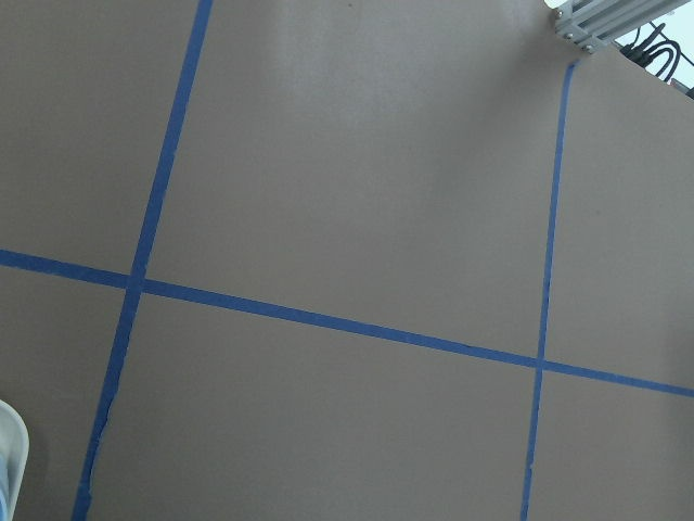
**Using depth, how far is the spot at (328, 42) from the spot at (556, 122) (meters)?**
0.283 m.

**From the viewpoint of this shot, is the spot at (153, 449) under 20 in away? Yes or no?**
Yes.

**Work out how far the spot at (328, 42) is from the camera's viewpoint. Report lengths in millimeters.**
441 mm.

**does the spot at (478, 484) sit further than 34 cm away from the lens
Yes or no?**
Yes.

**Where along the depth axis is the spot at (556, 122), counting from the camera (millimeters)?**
566 mm.

